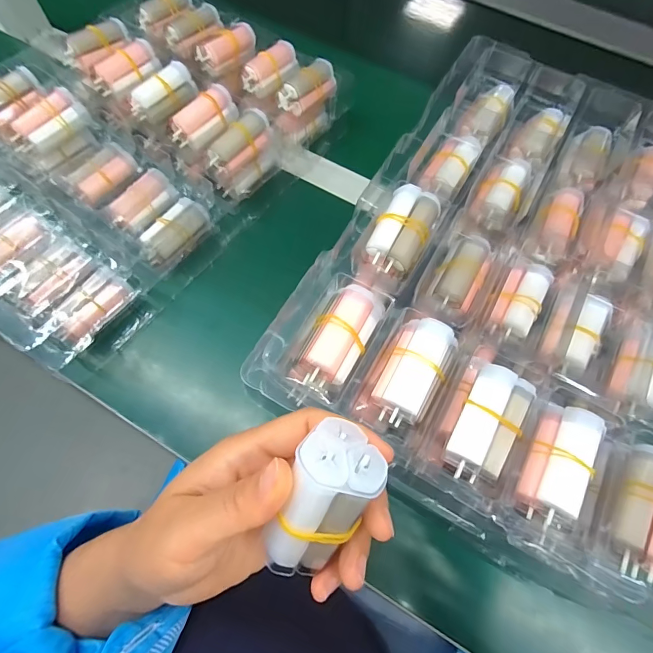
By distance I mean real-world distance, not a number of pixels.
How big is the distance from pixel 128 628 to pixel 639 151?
53.4 centimetres

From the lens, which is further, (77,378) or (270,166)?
(270,166)

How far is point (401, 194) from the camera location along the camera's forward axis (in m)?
0.288

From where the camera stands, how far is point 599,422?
0.738 feet

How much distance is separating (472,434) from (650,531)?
0.100 m

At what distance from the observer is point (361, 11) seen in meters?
1.123

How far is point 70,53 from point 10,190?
0.158 m

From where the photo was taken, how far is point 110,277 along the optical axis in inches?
12.71

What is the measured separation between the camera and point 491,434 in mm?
223

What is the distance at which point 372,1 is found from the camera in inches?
43.31

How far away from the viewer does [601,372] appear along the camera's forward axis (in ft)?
0.973

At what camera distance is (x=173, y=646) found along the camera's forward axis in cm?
18.9

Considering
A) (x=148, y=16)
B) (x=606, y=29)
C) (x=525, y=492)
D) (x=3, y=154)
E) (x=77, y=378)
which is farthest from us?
(x=606, y=29)

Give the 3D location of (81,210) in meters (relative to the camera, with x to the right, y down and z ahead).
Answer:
(-0.231, -0.110, 0.367)

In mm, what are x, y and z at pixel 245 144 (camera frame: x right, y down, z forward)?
(-75, -168, 358)

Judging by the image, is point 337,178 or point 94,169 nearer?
point 94,169

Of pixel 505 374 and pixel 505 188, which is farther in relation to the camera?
pixel 505 188

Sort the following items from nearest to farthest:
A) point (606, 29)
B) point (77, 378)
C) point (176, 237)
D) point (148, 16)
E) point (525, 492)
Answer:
1. point (525, 492)
2. point (77, 378)
3. point (176, 237)
4. point (148, 16)
5. point (606, 29)

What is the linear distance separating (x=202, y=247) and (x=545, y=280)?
11.86 inches

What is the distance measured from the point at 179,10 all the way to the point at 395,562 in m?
0.621

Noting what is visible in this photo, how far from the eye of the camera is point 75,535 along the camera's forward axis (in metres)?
0.224

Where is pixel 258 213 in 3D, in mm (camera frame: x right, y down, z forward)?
(-70, -116, 399)

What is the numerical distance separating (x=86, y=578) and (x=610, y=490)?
0.298 m
